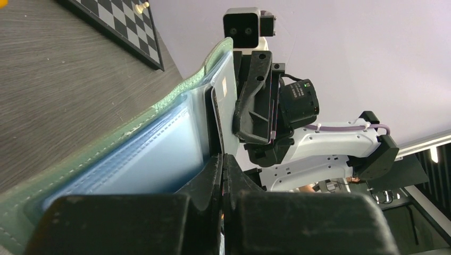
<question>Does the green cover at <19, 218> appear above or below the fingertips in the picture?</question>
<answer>Below.</answer>
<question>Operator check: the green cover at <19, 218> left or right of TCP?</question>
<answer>Left.</answer>
